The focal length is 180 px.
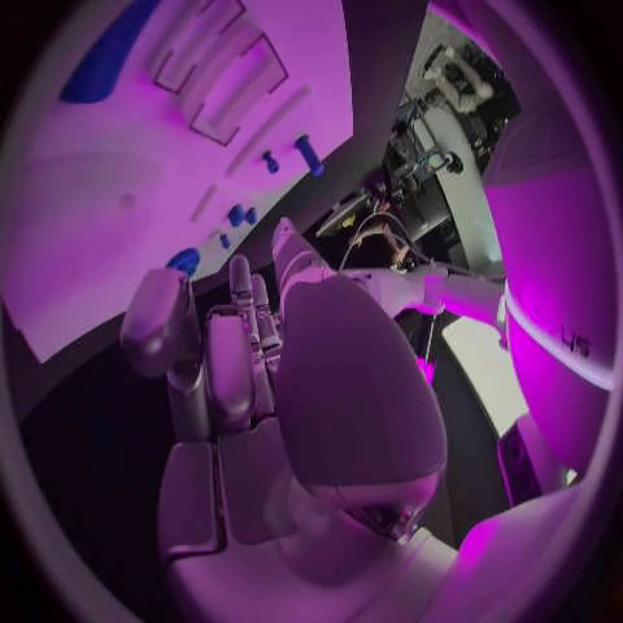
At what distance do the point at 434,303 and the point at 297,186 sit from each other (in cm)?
41.6

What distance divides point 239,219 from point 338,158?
0.747ft

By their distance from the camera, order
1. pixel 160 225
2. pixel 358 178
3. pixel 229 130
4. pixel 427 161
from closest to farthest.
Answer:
pixel 229 130, pixel 160 225, pixel 358 178, pixel 427 161

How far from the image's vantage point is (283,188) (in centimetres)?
28.2

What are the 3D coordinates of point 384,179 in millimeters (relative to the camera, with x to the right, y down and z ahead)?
(286, -384, 539)

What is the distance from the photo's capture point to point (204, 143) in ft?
0.353

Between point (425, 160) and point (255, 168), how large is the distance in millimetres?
1546

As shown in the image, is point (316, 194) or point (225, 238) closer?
point (225, 238)

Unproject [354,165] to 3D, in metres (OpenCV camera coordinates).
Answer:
(0.123, -0.298, 0.382)

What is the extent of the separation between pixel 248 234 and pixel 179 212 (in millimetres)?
214

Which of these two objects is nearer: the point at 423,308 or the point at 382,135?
the point at 382,135

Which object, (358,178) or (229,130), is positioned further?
(358,178)

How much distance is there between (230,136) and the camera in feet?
0.345

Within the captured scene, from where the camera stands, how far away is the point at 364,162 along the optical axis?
401 mm

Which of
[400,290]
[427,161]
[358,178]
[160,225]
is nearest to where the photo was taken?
[160,225]

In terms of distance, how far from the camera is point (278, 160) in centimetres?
19.4

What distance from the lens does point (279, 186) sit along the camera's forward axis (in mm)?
261

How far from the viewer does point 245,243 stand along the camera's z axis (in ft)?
1.309

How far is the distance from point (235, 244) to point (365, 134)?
328 millimetres

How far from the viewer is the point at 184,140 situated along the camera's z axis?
91 millimetres

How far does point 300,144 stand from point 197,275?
30.2cm

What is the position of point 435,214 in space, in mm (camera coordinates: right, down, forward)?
(1036, -614, 1107)

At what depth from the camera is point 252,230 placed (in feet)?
1.179
